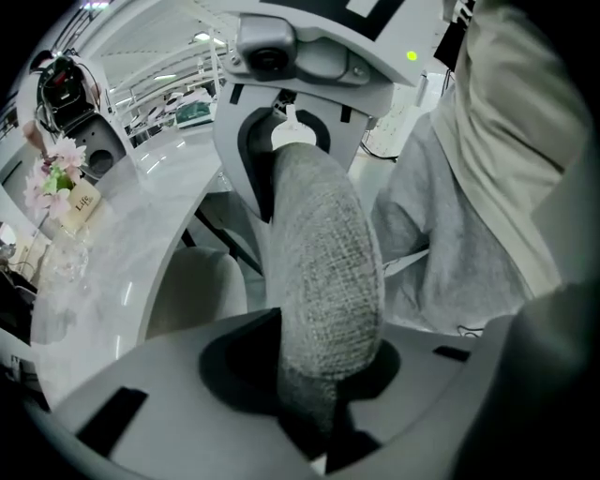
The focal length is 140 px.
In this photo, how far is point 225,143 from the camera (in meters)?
0.098

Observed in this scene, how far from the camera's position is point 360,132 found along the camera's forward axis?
86 mm

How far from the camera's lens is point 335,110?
78 millimetres

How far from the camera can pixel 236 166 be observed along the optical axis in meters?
0.110

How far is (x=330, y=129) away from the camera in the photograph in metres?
0.085

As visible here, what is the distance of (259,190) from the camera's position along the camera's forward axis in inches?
4.88

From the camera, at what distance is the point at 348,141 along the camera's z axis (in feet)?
0.294

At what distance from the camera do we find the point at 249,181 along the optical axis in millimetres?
119
